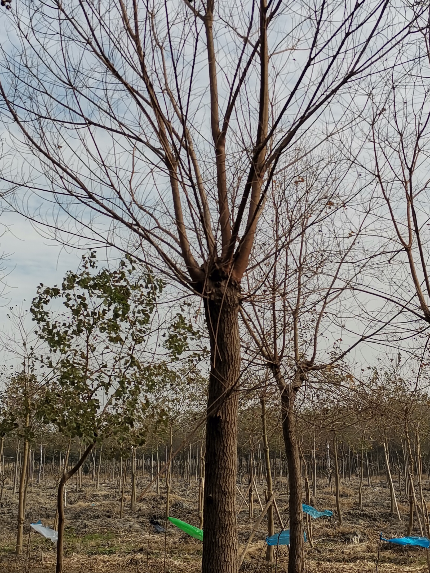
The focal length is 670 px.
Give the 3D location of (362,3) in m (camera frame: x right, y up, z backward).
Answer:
(0.81, 1.56, -3.62)

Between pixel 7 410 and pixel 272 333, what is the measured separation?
306 inches

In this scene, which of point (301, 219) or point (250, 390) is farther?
point (301, 219)

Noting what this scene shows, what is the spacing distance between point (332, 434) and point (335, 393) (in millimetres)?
9964

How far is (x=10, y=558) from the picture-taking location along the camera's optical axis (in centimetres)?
1220

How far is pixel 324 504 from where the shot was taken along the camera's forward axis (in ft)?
74.4

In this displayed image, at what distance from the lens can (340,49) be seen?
355 cm

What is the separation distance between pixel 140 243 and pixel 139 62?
1.19 metres

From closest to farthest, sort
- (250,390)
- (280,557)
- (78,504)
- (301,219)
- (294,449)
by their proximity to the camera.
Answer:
(250,390)
(301,219)
(294,449)
(280,557)
(78,504)

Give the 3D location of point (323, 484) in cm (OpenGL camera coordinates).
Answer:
(488, -889, -3064)

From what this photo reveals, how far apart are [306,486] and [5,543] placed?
10.1 meters

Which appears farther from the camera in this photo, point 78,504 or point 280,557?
point 78,504

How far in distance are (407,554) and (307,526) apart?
7.36ft

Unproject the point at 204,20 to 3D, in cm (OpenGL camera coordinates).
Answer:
(-7, 182, -450)

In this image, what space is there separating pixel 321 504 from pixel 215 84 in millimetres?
20478

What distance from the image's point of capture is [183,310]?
6.38 metres

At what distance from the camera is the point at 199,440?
18427 millimetres

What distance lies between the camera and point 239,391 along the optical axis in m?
4.22

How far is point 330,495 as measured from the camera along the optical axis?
25.8 metres

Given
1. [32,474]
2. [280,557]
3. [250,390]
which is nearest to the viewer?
[250,390]

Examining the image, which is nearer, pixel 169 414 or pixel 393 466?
pixel 169 414

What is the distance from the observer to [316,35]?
3.53m

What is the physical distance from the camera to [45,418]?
7.60 meters
